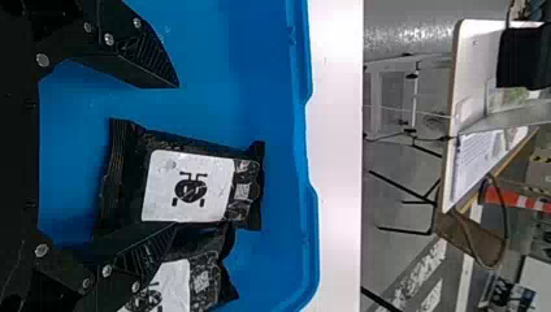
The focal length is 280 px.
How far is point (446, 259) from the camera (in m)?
3.641
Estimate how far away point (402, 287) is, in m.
2.789
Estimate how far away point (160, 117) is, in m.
0.225
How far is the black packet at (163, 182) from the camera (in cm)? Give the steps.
Physical size ≈ 12.4 cm
Edges: (104, 176), (261, 194)
Apparent size = √((261 − 104)² + (194 − 176)²) = 158 px
Distance = focal length × physical size / apparent size = 280 × 12.4 / 158 = 22.0 cm
